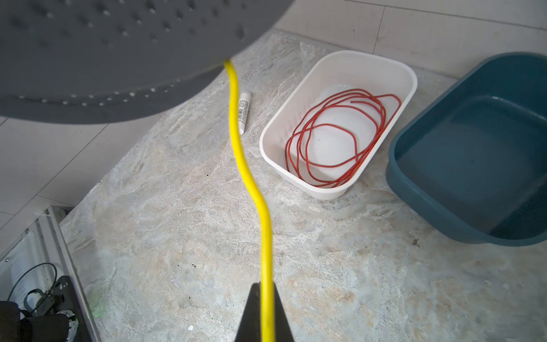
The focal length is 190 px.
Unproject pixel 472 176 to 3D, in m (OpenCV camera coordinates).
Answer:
(0.296, -0.011, 0.273)

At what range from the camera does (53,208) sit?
0.494 m

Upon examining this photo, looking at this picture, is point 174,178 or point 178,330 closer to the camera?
point 178,330

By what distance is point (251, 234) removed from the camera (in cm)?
32.8

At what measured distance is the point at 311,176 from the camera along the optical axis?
1.026 ft

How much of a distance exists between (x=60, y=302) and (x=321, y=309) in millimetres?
478

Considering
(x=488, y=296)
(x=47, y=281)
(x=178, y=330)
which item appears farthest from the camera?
(x=47, y=281)

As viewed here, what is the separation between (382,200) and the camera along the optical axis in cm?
29.4

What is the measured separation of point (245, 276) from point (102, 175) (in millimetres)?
516

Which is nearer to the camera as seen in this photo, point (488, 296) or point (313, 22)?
point (488, 296)

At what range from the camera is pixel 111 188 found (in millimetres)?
462

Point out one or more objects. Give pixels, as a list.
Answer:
- yellow cable (233, 119)

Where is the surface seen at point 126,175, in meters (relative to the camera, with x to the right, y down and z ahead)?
(-0.330, -0.020, 0.465)

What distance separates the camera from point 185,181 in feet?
1.345

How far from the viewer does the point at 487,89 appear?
0.295 m

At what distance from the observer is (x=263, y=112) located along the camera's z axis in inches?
16.80

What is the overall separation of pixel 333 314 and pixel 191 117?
1.571ft

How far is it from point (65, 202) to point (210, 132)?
1.439 feet
